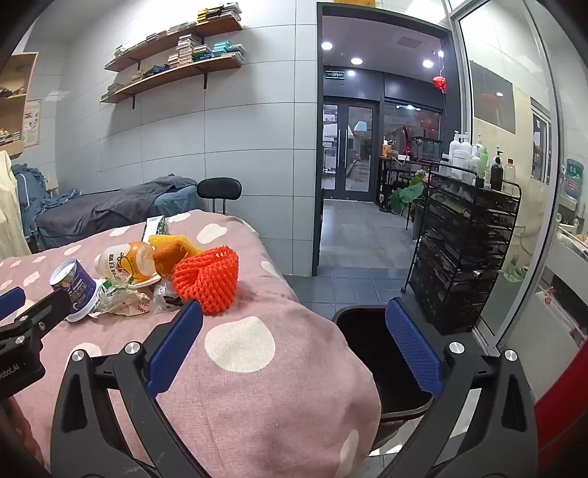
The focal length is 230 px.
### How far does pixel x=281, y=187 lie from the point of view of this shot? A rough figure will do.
Somewhere near 1.42 metres.

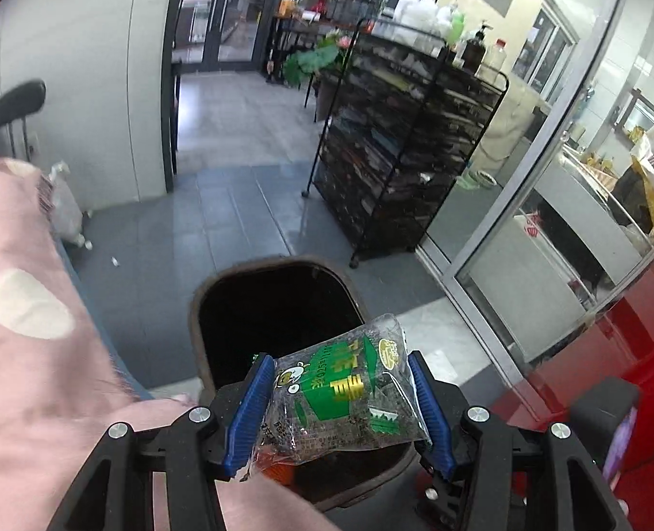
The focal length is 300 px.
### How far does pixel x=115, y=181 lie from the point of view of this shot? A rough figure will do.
Somewhere near 1.03 metres.

